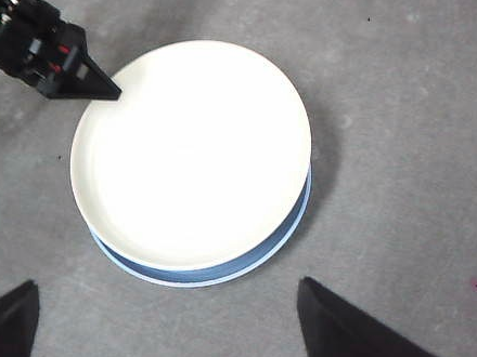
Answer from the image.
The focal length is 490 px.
Is the breadth of the white plate at x=189, y=168 smaller than 0.4 m?
Answer:
Yes
I'd like to know the distance between the blue plate at x=218, y=274 and the white plate at x=189, y=168.
Answer:
0.091 m
